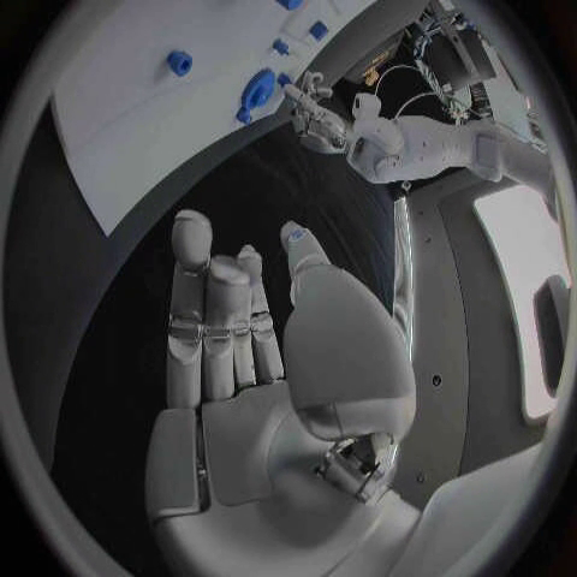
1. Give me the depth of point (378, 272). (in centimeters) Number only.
149.7
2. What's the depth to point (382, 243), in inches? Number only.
67.5
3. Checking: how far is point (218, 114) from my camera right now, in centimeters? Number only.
16.0
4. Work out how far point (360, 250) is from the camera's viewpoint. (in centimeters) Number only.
129.9
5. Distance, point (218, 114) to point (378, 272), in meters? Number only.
1.712
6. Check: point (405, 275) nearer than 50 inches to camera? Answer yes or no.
no
